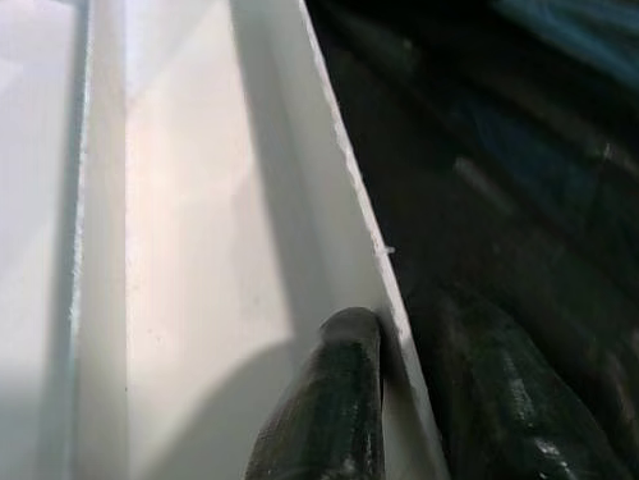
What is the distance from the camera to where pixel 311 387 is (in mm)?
69

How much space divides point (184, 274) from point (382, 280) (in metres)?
0.062

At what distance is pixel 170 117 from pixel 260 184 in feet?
0.139

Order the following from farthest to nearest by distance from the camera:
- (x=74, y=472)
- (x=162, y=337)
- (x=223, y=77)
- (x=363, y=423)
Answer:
1. (x=223, y=77)
2. (x=162, y=337)
3. (x=74, y=472)
4. (x=363, y=423)

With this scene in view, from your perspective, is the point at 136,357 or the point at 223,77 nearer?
the point at 136,357

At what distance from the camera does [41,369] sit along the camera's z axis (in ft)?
0.392

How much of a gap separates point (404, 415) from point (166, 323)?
0.066 m

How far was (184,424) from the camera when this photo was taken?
0.109 m

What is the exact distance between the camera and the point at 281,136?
15.4 cm

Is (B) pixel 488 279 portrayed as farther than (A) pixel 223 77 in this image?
No

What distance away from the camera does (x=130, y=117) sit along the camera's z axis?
0.171m

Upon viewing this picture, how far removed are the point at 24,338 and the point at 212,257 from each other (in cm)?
4.7

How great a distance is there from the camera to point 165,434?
0.108 meters

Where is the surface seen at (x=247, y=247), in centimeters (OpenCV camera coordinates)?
(-1.9, 0.2, 13.7)

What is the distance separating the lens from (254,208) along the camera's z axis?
0.473ft

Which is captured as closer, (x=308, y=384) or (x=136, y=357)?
(x=308, y=384)

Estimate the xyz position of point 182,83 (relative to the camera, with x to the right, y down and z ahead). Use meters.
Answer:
(-0.046, -0.052, 0.178)

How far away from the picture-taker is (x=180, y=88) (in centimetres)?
17.6

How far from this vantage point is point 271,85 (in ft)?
0.575

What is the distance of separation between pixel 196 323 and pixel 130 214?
0.042 m

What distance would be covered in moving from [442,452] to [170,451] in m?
0.059

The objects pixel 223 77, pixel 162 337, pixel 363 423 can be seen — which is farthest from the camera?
pixel 223 77

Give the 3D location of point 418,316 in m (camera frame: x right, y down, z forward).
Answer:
(0.016, 0.013, 0.085)
